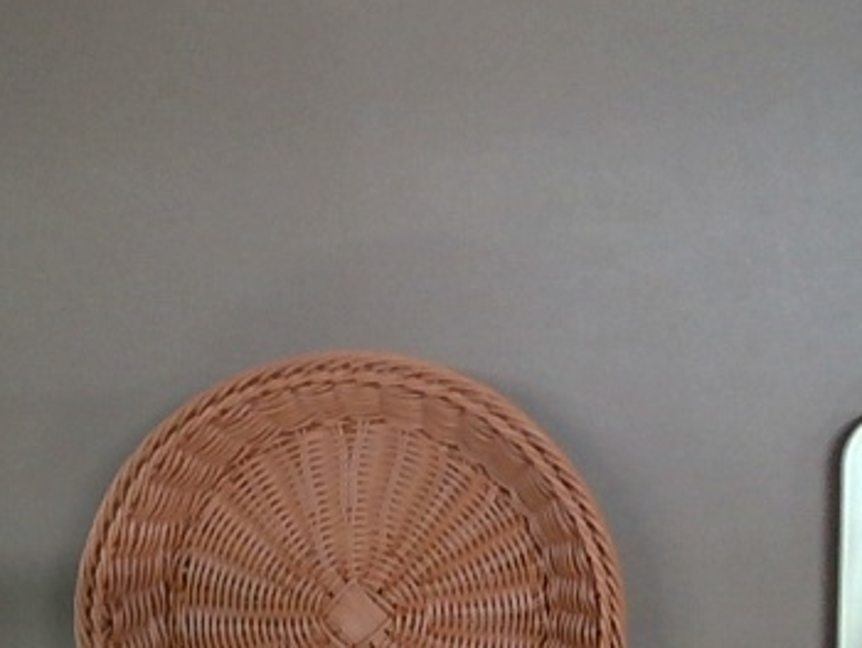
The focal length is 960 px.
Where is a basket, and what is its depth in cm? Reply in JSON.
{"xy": [355, 612], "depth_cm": 55.0}
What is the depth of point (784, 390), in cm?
55.5
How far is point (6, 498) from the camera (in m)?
0.560
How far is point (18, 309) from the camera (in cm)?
55.1
